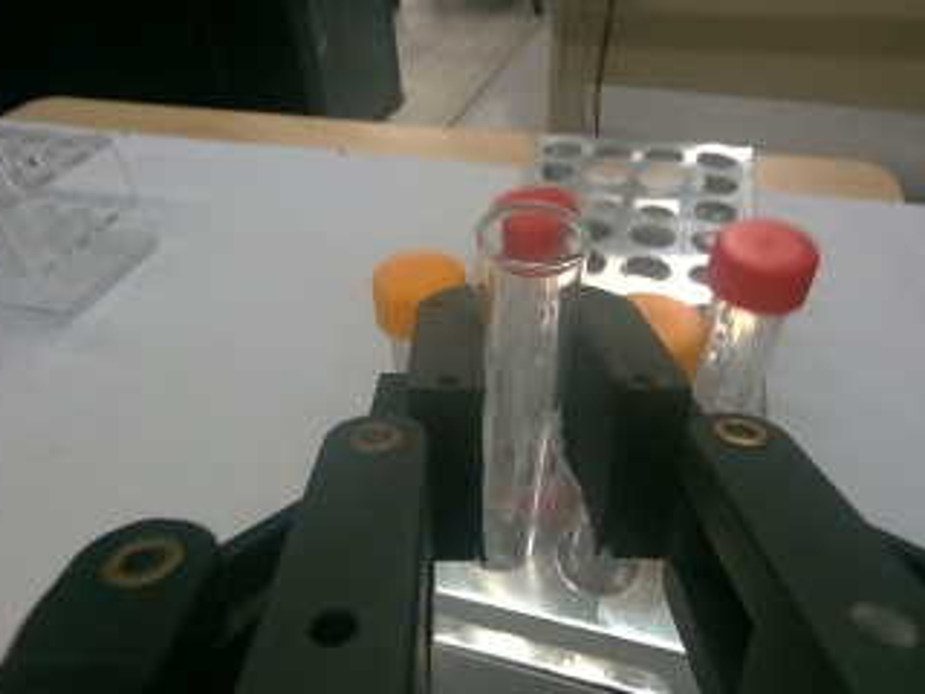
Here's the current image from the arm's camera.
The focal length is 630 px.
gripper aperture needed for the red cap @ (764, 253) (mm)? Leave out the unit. 20
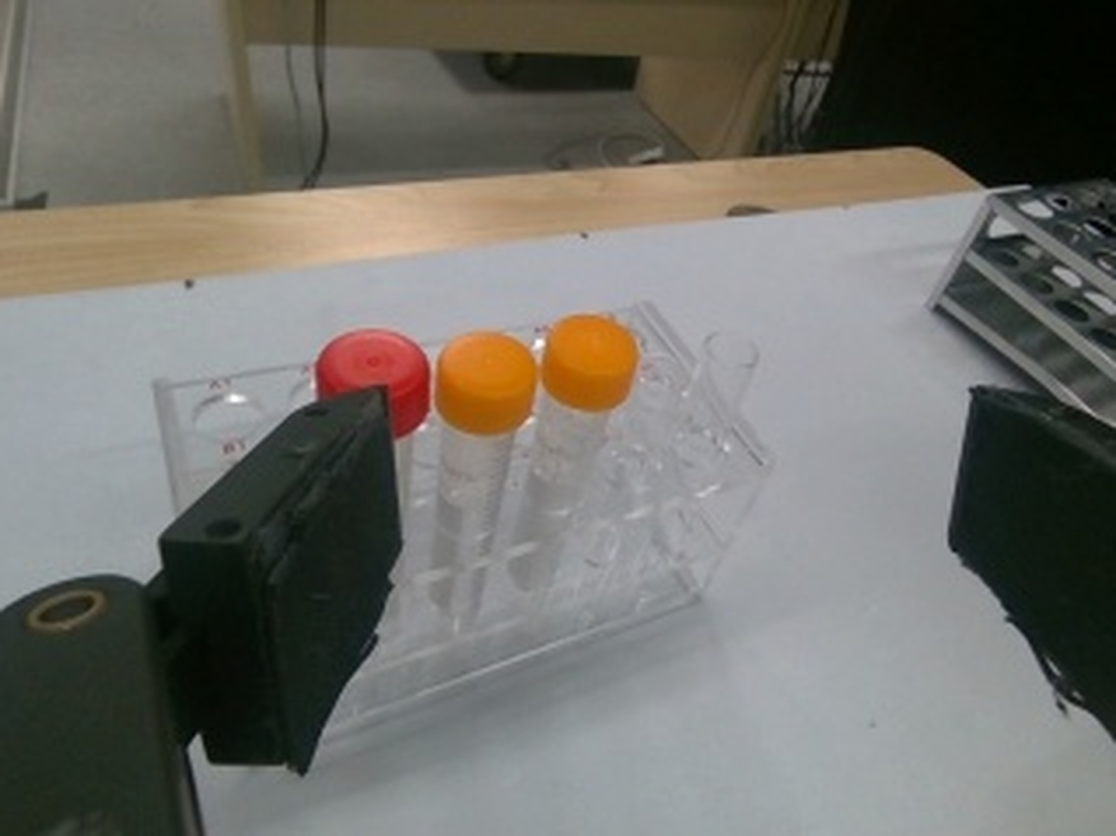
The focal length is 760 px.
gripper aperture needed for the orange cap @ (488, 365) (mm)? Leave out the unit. 19
